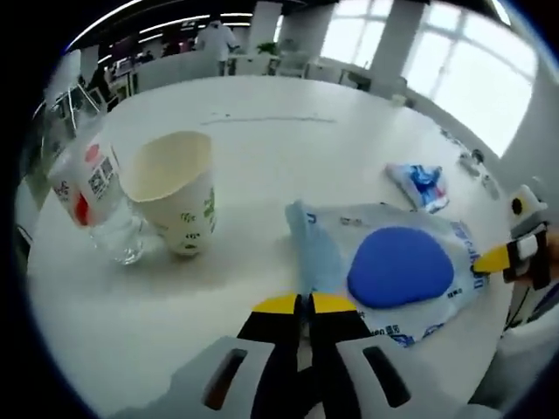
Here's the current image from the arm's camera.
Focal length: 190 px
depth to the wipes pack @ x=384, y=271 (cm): 13
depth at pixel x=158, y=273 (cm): 12
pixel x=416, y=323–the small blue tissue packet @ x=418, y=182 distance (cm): 21
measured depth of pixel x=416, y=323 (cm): 11
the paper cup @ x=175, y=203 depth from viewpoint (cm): 8
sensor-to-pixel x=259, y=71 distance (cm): 220
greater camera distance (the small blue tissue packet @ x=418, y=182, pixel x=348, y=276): small blue tissue packet @ x=418, y=182
